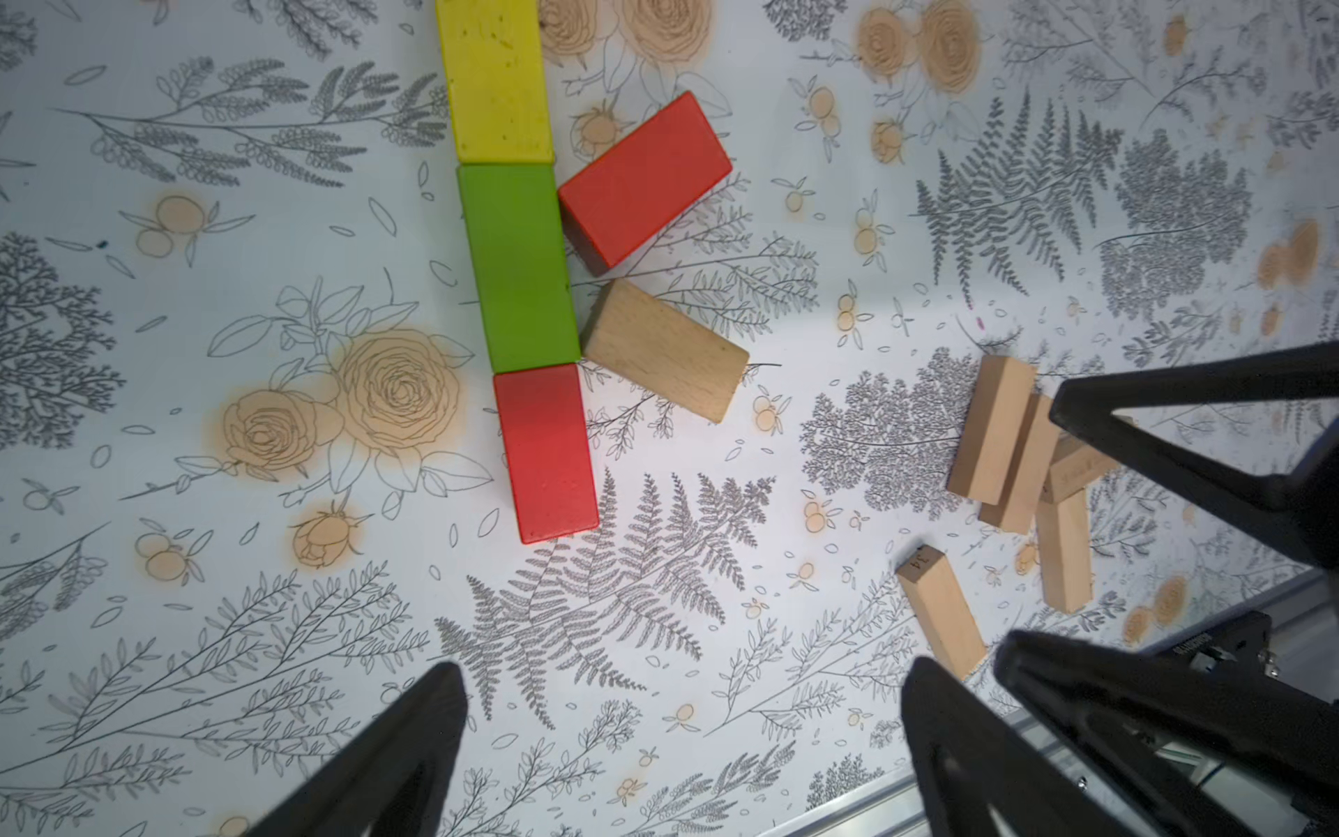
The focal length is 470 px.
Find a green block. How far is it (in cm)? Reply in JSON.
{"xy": [509, 193], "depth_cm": 14.9}
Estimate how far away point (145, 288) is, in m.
0.146
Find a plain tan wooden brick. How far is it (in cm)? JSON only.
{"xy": [644, 341], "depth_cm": 17.0}
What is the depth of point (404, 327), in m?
0.170
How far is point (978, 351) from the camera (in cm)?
26.0
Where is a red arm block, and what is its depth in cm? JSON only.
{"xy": [630, 193], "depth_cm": 16.1}
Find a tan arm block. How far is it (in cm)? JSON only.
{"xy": [1006, 376], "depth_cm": 25.1}
